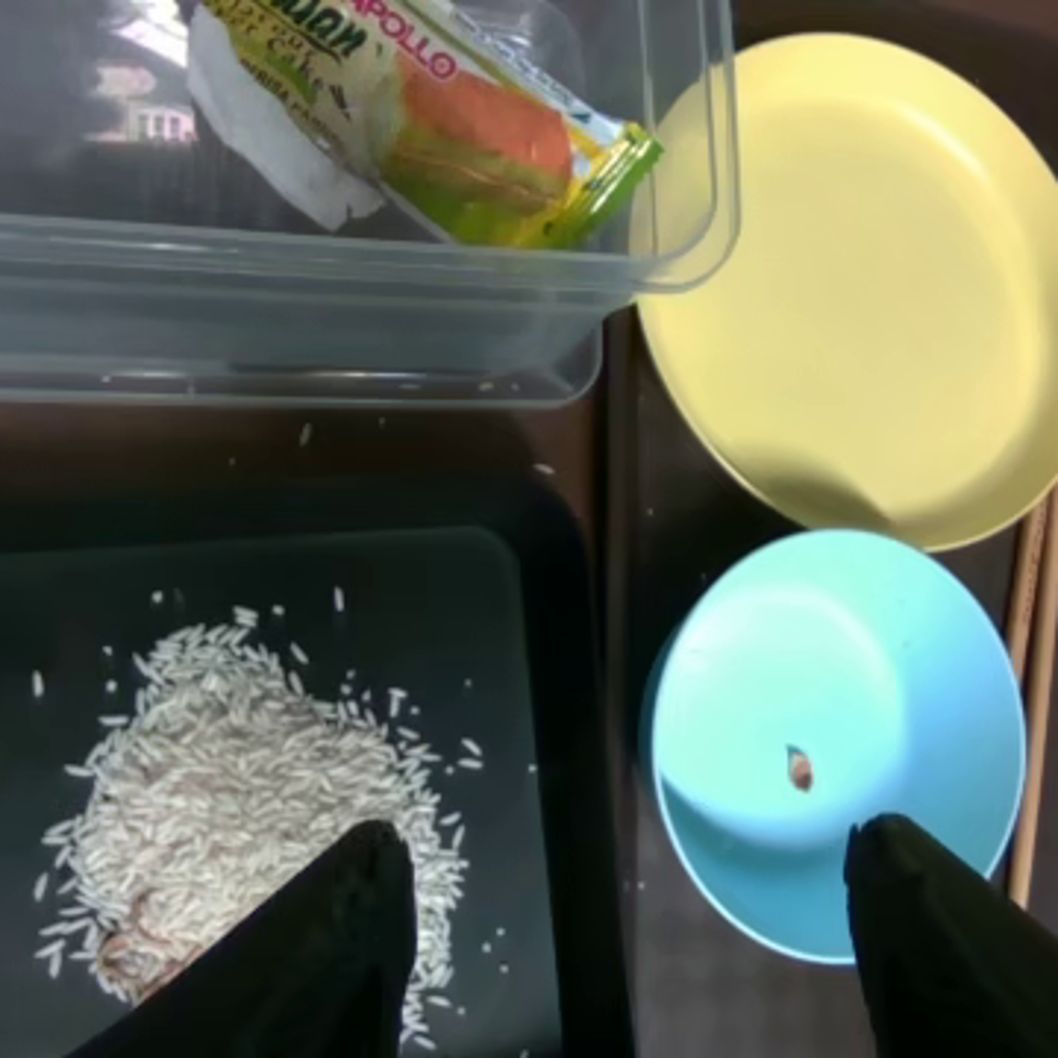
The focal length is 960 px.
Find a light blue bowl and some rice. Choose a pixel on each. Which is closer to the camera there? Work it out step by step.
Light blue bowl: pixel (833, 659), depth ≈ 31.5 cm
Rice: pixel (245, 768), depth ≈ 25.0 cm
Comparison: 25.0 < 31.5
Closer: rice
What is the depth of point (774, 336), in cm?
32.8
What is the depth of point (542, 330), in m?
0.266
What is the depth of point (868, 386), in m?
0.338
